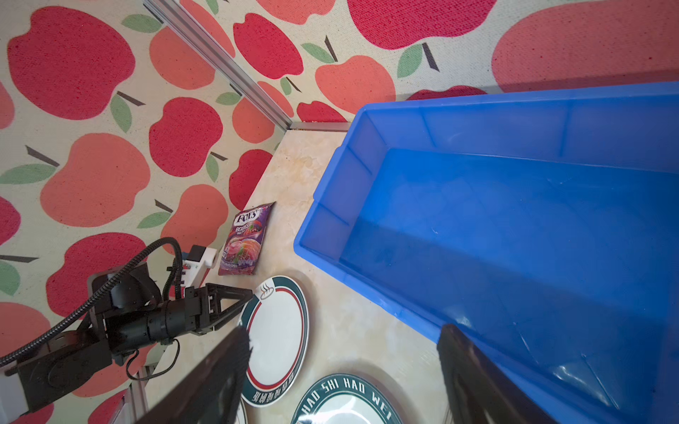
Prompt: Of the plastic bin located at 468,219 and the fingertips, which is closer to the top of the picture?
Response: The plastic bin located at 468,219.

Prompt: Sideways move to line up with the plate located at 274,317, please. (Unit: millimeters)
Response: Left by 121 millimeters.

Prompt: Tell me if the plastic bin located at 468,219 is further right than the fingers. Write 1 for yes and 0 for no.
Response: 1

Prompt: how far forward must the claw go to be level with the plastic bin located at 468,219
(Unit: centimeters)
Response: 20.2 centimeters.

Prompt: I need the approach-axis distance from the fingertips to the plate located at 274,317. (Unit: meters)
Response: 0.236 meters.

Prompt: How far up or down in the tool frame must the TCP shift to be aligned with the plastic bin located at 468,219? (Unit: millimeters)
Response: Down by 70 millimeters.

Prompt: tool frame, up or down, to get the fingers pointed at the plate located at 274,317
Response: Down.

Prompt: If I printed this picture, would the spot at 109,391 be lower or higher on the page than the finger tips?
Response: Lower.

